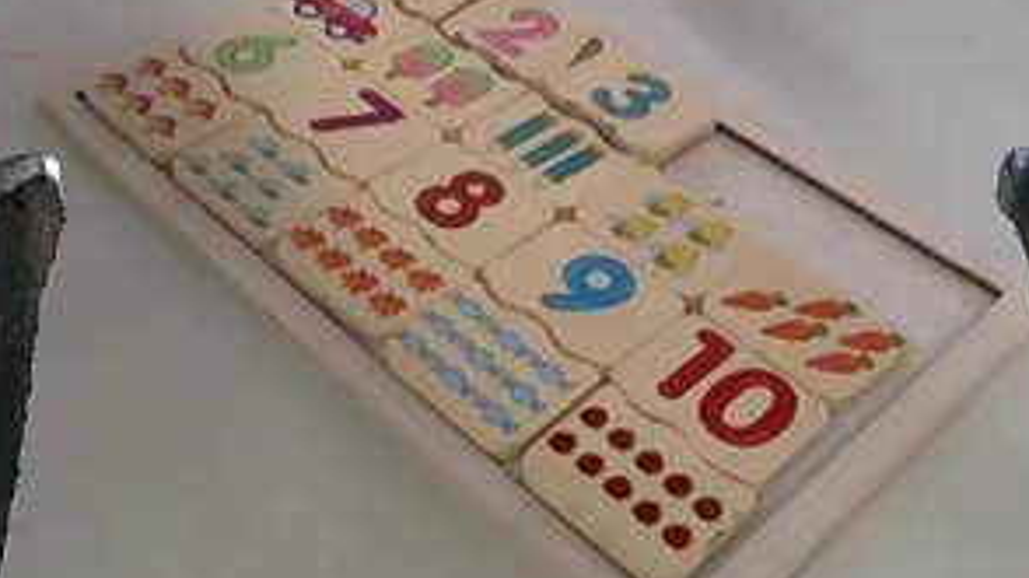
Edge to edge, how wide is the tile at 467,355? (in centimetres) 3.3
what is distance between the puzzle board at 631,320 and the tile at 467,355
(in centimetres) 3.5
